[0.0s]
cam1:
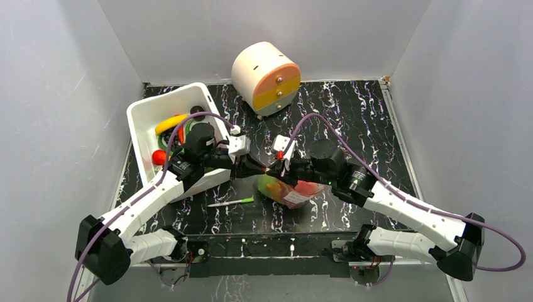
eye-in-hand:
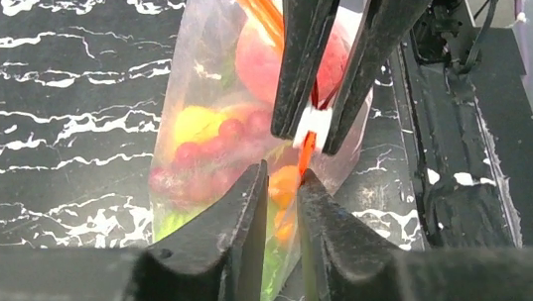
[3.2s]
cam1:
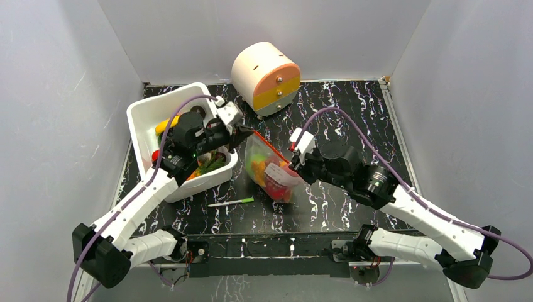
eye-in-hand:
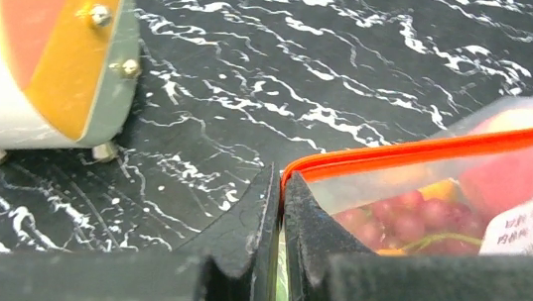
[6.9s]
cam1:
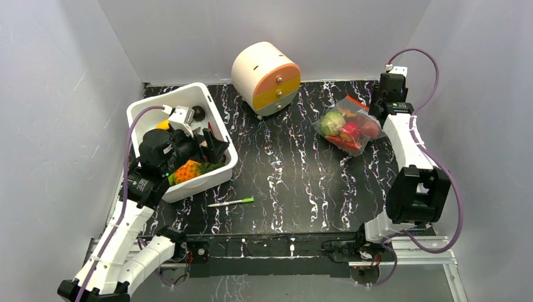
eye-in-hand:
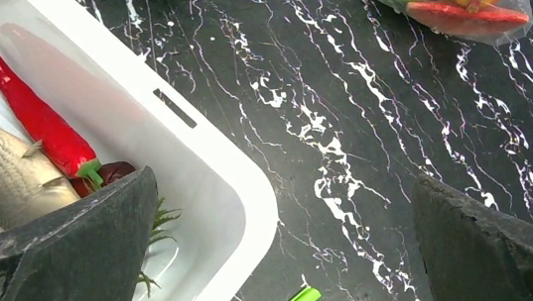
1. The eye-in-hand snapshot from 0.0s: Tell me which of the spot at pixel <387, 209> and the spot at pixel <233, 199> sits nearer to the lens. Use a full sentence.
Measured from the camera, the closer of the spot at pixel <387, 209> and the spot at pixel <233, 199> is the spot at pixel <233, 199>.
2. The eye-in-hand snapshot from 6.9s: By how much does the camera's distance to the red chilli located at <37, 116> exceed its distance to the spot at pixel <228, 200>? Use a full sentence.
Subtracting the depth of the spot at pixel <228, 200> from that of the red chilli located at <37, 116> gives 8.2 cm.
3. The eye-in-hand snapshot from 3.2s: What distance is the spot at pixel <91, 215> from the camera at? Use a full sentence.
The spot at pixel <91, 215> appears at a camera distance of 45.5 cm.
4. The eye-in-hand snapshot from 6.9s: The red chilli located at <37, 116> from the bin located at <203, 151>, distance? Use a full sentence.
Between the red chilli located at <37, 116> and the bin located at <203, 151>, the distance is 18.2 cm.
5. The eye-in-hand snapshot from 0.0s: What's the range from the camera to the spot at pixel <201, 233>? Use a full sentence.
In camera coordinates, the spot at pixel <201, 233> has a depth of 9.1 cm.
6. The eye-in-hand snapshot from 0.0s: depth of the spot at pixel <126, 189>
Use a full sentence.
The spot at pixel <126, 189> appears at a camera distance of 39.0 cm.
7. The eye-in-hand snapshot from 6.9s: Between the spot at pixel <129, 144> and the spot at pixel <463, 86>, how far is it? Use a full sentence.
The 3D distance between the spot at pixel <463, 86> and the spot at pixel <129, 144> comes to 44.7 cm.
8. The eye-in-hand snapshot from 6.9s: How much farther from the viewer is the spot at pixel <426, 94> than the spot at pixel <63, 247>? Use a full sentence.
Seen from the camera, the spot at pixel <426, 94> lies further off than the spot at pixel <63, 247> by about 45.6 cm.
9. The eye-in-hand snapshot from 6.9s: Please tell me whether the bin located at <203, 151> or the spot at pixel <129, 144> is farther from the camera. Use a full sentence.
Looking at the bin located at <203, 151> and the spot at pixel <129, 144>, the one further back is the spot at pixel <129, 144>.
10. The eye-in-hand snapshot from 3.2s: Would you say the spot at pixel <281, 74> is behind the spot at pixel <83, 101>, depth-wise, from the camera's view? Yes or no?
yes
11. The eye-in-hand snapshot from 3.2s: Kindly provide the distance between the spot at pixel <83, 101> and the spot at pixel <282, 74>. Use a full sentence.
The direct distance between the spot at pixel <83, 101> and the spot at pixel <282, 74> works out to 23.0 cm.
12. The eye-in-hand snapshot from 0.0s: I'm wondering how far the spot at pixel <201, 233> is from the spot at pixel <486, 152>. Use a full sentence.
The distance separating the spot at pixel <486, 152> and the spot at pixel <201, 233> is roughly 38.0 cm.
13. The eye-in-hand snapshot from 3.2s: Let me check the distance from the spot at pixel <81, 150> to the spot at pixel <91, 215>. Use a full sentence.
In the real scene, the spot at pixel <81, 150> and the spot at pixel <91, 215> are separated by 8.2 cm, point to point.
